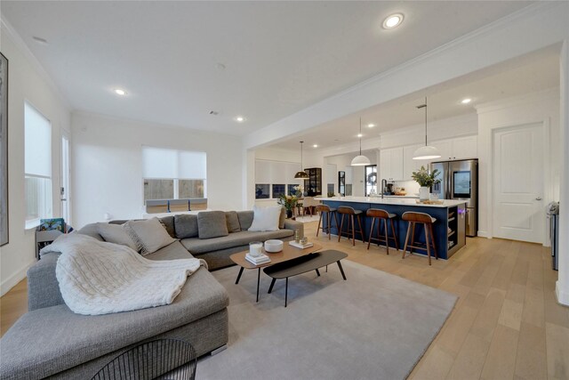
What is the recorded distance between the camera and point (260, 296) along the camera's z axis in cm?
237

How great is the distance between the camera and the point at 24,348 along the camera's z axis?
1057 mm

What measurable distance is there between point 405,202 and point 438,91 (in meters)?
2.07

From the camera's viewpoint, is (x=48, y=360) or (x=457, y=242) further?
(x=457, y=242)

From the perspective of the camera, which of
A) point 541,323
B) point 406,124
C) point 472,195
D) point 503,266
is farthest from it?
point 406,124

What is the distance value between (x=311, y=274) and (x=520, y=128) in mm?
5085

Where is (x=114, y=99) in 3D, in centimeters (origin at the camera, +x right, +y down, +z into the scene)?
(-310, -165, 386)

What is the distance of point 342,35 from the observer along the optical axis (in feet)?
7.39

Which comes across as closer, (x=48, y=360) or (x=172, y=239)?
(x=48, y=360)

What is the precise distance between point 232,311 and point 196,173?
4.68 meters

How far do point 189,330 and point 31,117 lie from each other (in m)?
3.73

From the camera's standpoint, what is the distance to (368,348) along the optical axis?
5.26ft

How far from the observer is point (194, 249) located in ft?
9.67

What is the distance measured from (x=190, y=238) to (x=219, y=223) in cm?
49

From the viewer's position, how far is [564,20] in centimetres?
188

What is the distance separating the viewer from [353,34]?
7.34 ft

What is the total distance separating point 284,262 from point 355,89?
9.38ft

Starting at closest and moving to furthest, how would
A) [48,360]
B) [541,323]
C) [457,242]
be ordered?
1. [48,360]
2. [541,323]
3. [457,242]

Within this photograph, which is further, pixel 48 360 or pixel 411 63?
pixel 411 63

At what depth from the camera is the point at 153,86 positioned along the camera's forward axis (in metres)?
3.40

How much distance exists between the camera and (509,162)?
435cm

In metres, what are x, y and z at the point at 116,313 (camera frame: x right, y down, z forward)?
(-1.05, 0.78, 1.33)

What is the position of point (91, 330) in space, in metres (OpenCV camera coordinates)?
(-1.08, 0.79, 1.19)
